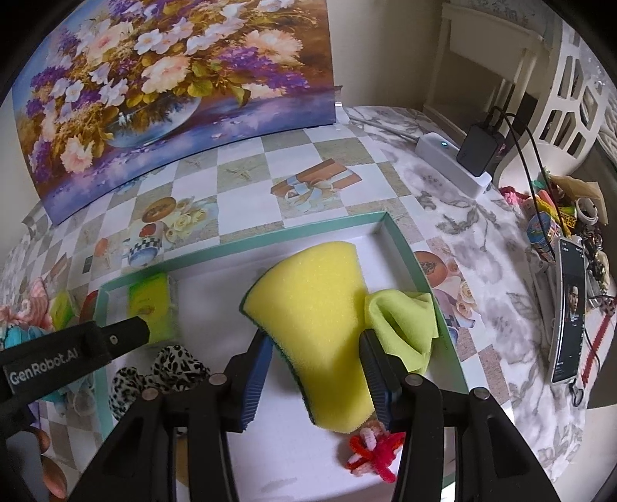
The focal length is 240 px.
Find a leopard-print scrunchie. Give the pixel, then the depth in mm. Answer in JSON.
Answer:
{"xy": [162, 371], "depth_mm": 137}

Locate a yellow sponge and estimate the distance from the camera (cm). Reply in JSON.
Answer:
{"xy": [316, 309], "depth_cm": 10.8}

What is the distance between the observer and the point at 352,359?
10.6cm

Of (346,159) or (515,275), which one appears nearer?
(515,275)

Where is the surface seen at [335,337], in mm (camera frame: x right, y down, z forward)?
(11, 30, 106)

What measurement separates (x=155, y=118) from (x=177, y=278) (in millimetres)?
255

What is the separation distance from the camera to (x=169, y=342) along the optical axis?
15.5 centimetres

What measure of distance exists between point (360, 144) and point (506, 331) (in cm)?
29.6

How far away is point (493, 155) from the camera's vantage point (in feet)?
0.65

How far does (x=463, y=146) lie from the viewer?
0.735ft

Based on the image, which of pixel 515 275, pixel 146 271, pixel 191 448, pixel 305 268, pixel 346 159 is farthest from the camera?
pixel 346 159

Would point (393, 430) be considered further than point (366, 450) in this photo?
No

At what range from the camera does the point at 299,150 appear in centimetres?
28.7

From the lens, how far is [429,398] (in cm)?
6.3

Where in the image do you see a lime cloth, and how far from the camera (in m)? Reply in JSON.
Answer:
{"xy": [401, 321], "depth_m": 0.123}

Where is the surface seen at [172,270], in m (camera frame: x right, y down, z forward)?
(-0.125, -0.001, 0.187)

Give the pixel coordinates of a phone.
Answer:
(569, 309)

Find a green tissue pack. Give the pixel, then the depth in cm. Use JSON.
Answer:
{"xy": [149, 305], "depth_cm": 16.3}

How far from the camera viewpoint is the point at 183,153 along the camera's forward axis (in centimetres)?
29.1

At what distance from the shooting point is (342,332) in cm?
10.8

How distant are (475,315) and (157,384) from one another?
0.28m

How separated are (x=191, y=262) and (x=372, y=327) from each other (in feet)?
0.52
